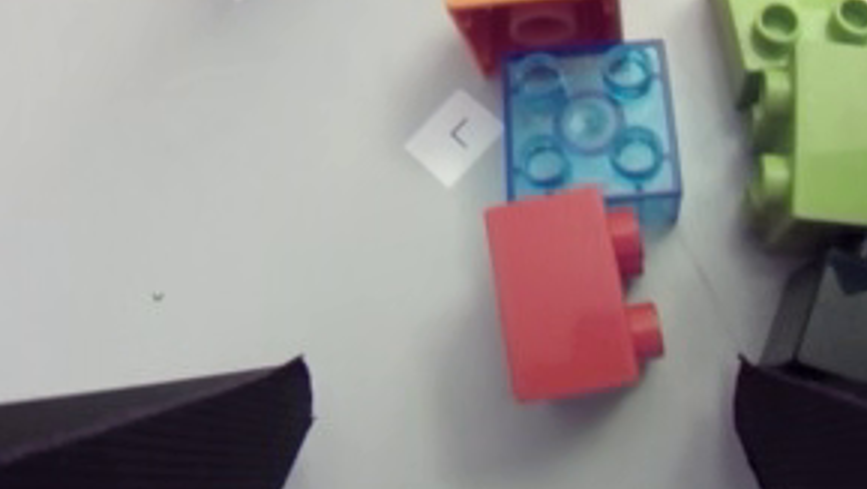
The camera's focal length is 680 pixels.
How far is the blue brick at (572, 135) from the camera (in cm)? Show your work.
Actual size ≈ 3.1 cm
Endpoints: (505, 135), (673, 135)
Size in the image = 673 - 505 = 168 px
Distance from the camera = focal length · actual size / size in the image = 680 · 3.1 / 168 = 12.5 cm
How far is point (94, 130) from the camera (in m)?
0.168
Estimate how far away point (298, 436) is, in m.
0.100
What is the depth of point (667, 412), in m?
0.124
